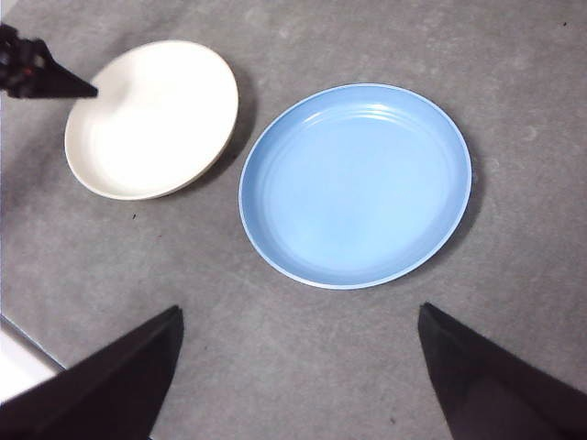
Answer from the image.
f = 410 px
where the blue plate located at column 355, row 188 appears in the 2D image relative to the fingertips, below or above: above
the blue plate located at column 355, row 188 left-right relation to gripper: right
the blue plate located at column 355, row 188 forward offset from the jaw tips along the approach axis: 25.3 centimetres
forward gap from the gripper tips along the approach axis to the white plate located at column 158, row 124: 37.6 centimetres
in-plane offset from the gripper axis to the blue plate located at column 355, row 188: right by 4.9 centimetres, down by 3.7 centimetres
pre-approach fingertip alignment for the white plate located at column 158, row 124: left by 16.3 centimetres, up by 0.2 centimetres
